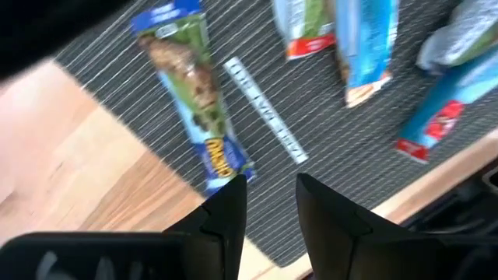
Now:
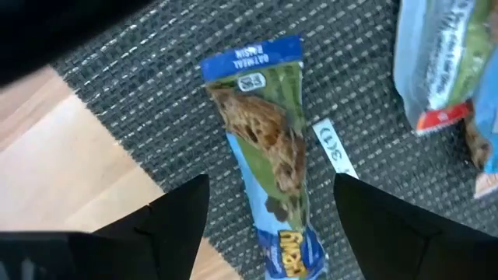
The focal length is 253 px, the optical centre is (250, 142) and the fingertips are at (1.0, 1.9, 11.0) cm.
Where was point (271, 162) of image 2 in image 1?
[189, 87]
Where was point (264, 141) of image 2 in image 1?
[182, 71]
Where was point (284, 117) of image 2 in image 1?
[193, 53]
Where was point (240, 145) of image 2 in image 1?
[168, 77]
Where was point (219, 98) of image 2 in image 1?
[146, 43]
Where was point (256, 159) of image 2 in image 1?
[179, 87]
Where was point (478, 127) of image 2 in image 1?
[341, 54]
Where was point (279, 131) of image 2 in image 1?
[190, 63]
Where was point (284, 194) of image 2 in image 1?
[202, 110]
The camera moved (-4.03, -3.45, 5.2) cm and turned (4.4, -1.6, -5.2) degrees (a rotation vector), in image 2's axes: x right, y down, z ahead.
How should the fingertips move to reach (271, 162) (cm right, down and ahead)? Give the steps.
Same point in image 1: (189, 87)
Lens distortion: small
Without the rotation = (189, 87) rotated by (-4.4, 1.6, 5.2) degrees = (201, 102)
Disparity in x = 201 - 271 = -70 px
Pixels from centre = 201 - 250 = -49 px
Depth = (focal length * move right - pixels from centre * move ahead) / disparity = (253 * (-4.03) - (-49) * 5.2) / (-70) = (-1019.59 - (-254.8)) / (-70) = -764.79 / (-70) = 10.9 cm
Right of the camera = (x - centre x) * depth / focal length = (271 - 250) * 10.9 / 253 = 0.9 cm
Down from the camera = (y - centre y) * depth / focal length = (162 - 142) * 10.9 / 253 = 0.9 cm
Offset = (right, down, depth) - fingertips = (0.9, 0.9, 10.9) - (1.0, 1.9, 11.0) = (-0.1, -1.0, -0.1) cm
Between the fingers? maybe
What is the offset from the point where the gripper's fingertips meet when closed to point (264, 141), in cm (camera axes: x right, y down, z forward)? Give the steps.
Same point in image 1: (182, 71)
Lens distortion: small
Without the rotation = (182, 71) rotated by (-4.4, 1.6, 5.2) degrees = (196, 87)
Disparity in x = 196 - 264 = -68 px
Pixels from centre = 196 - 250 = -54 px
Depth = (focal length * move right - pixels from centre * move ahead) / disparity = (253 * (-4.03) - (-54) * 5.2) / (-68) = (-1019.59 - (-280.8)) / (-68) = -738.79 / (-68) = 10.9 cm
Right of the camera = (x - centre x) * depth / focal length = (264 - 250) * 10.9 / 253 = 0.6 cm
Down from the camera = (y - centre y) * depth / focal length = (141 - 142) * 10.9 / 253 = 0.0 cm
Offset = (right, down, depth) - fingertips = (0.6, 0.0, 10.9) - (1.0, 1.9, 11.0) = (-0.4, -1.9, -0.1) cm
Between the fingers? no
